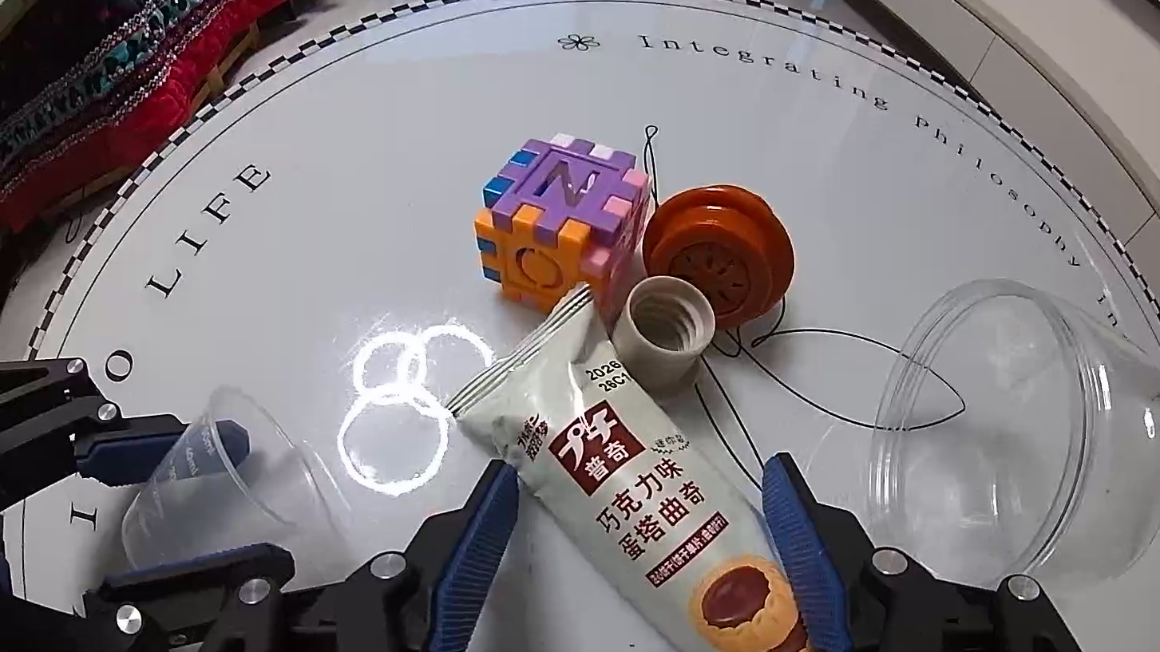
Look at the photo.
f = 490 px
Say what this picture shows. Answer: Robot gripper fingers reach over a glossy white table holding a snack packet, a colourful cube, a round orange-brown object, a beige threaded piece and clear plastic containers.
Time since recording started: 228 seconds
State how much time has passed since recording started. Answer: 228 seconds have passed since recording started.
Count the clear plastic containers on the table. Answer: There are two clear plastic containers.
Depth to the foam puzzle cube at [560, 223], please. Answer in inches. A rough figure will do. Digits only. Answer: 5
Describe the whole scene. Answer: A glossy white table with printed lettering and a checkered edge holds a colourful interlocking cube, a round orange-brown object, a beige threaded piece and a pale snack packet with Chinese writing. Clear plastic containers sit to the left and right, and black gripper parts with blue pads reach in from the bottom and left. Red patterned fabric is visible in the upper left corner.
